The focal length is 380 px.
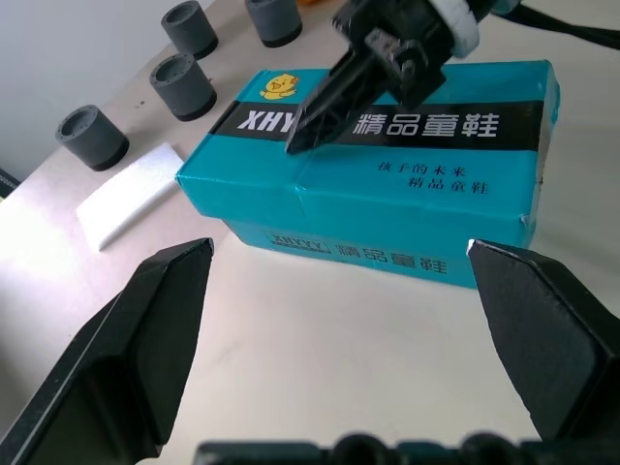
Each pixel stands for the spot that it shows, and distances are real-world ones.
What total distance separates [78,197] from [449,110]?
463mm

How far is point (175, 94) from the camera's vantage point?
460 mm

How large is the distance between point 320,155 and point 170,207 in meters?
0.230

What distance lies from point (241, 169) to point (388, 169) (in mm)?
102

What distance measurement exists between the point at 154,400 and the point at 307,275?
0.246 meters

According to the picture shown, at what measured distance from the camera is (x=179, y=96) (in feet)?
1.520

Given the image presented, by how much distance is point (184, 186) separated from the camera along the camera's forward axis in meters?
0.286

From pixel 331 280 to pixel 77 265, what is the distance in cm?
29.7

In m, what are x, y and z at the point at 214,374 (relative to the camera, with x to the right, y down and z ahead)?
(-0.072, 0.109, 0.290)

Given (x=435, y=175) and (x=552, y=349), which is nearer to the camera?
(x=552, y=349)

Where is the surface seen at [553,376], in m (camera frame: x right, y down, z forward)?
(0.045, 0.027, 0.069)

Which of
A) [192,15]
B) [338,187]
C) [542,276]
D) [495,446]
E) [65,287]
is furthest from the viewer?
[192,15]

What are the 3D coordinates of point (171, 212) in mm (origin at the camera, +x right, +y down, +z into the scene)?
(-147, -21, 407)

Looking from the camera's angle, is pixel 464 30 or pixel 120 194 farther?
pixel 120 194

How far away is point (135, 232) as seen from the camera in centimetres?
41.0

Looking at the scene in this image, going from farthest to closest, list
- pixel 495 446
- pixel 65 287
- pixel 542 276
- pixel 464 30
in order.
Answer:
pixel 65 287, pixel 464 30, pixel 542 276, pixel 495 446

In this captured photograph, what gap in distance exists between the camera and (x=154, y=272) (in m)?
0.074

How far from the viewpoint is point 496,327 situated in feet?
0.297

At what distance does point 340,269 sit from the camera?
0.302 metres

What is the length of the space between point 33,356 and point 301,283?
280 millimetres

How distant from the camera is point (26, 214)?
1.670ft

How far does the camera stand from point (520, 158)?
0.195 m

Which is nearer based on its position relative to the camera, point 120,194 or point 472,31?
point 472,31
